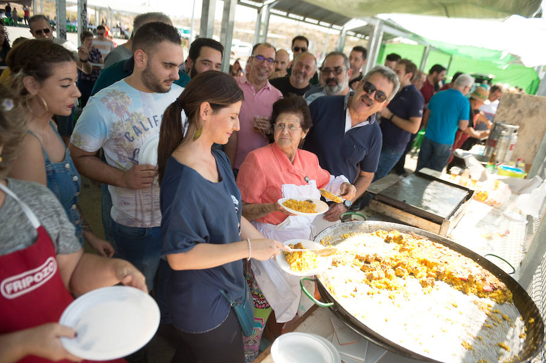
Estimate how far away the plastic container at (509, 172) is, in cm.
402.0
